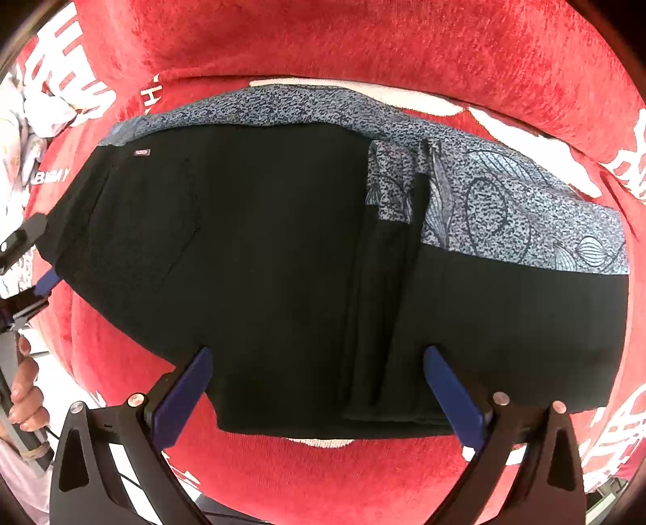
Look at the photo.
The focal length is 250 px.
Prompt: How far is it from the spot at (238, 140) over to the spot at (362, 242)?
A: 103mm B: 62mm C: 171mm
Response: A

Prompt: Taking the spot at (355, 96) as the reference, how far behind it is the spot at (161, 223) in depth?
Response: 22mm

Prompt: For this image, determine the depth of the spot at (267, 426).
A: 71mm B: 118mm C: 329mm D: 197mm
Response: B

